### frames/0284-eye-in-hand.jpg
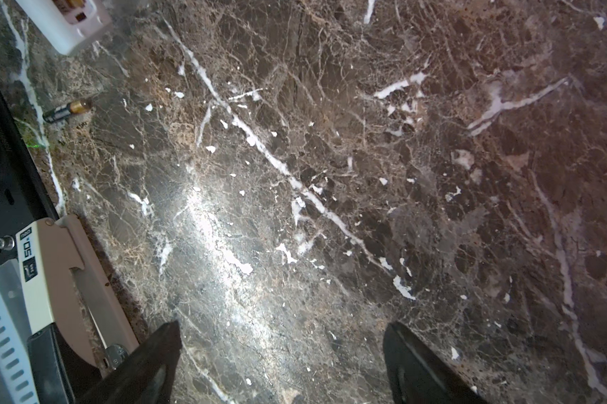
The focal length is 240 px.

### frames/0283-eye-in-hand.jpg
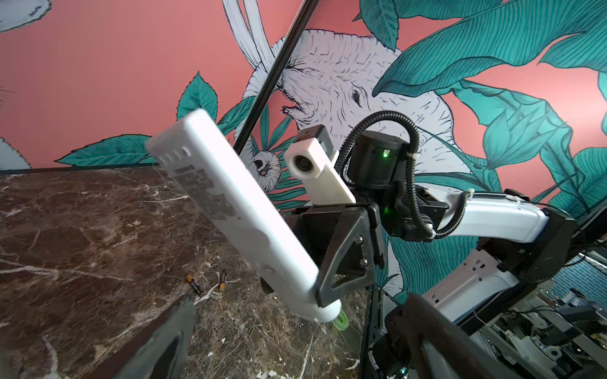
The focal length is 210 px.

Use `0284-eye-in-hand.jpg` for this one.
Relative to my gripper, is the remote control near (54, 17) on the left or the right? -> Left.
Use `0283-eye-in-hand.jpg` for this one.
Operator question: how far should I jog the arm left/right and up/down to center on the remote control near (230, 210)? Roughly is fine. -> 4 centimetres left, then 2 centimetres up.
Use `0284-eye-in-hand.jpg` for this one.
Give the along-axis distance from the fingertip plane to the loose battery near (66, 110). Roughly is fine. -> 18 centimetres.
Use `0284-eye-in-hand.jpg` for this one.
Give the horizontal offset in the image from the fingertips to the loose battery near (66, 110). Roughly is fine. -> 20 centimetres left.
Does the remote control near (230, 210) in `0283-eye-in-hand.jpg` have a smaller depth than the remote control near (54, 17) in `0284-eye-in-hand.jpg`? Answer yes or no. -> Yes.
